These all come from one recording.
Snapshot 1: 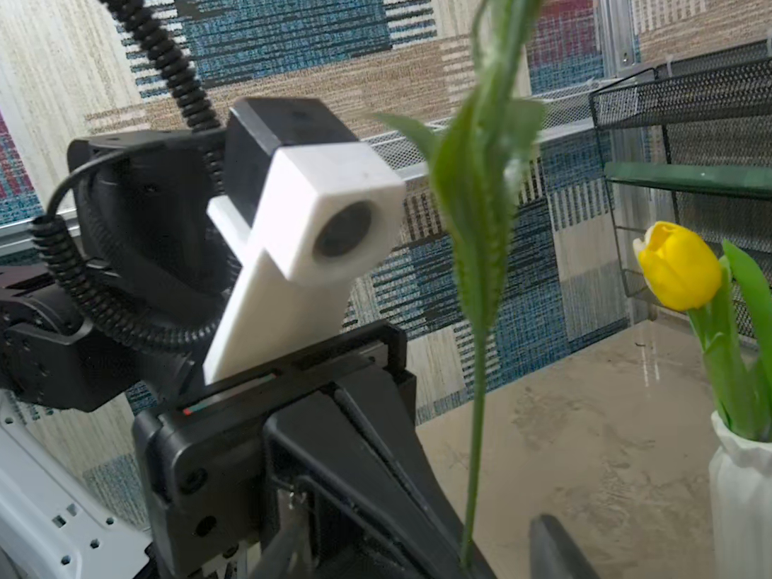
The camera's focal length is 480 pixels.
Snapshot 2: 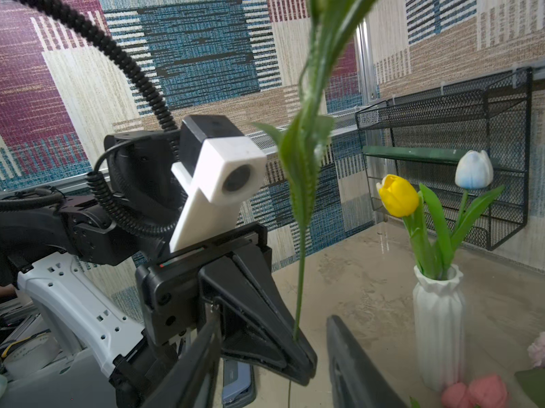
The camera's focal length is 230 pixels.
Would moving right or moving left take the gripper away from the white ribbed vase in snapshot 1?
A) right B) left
B)
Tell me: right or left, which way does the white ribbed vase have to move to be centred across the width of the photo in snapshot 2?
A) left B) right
A)
